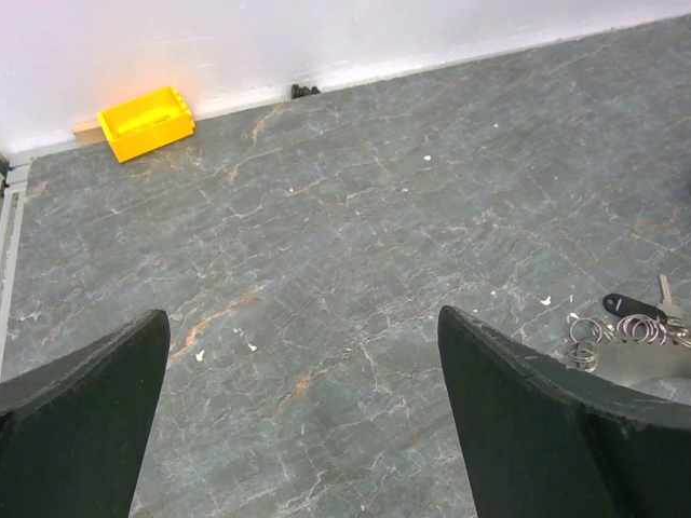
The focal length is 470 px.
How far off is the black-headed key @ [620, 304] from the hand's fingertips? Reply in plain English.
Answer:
The gap is 15.0 inches.
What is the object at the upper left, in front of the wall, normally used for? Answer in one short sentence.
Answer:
It is normally used for holding small items.
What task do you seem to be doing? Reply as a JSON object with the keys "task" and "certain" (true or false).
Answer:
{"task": "possibly picking up the keys and putting them in the yellow bin", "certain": false}
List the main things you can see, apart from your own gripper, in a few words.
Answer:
yellow open bin, keys with metal rings, grey marbled surface, white wall
